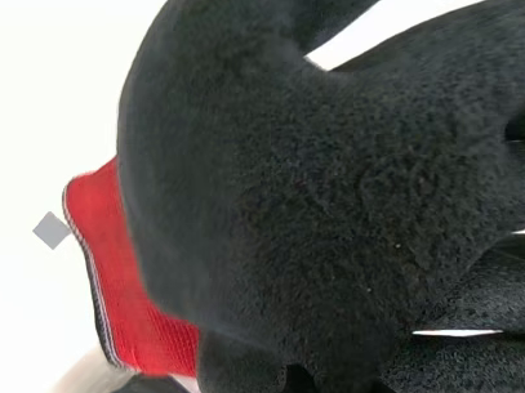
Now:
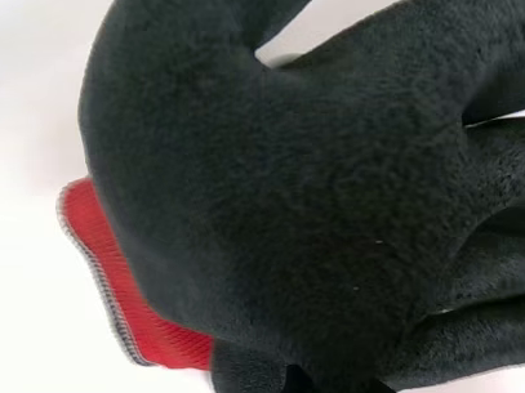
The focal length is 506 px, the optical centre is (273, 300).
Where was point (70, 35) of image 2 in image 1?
out of view
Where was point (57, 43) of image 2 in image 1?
out of view
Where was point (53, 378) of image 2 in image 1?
out of view
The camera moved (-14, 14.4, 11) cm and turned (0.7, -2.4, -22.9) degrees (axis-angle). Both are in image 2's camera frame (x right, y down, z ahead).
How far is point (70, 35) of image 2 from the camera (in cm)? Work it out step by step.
Match in image 1: out of view, so can't triangulate
Estimated depth ~ 32.0 cm
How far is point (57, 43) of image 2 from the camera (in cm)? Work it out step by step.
Match in image 1: out of view, so can't triangulate
Estimated depth ~ 32.2 cm
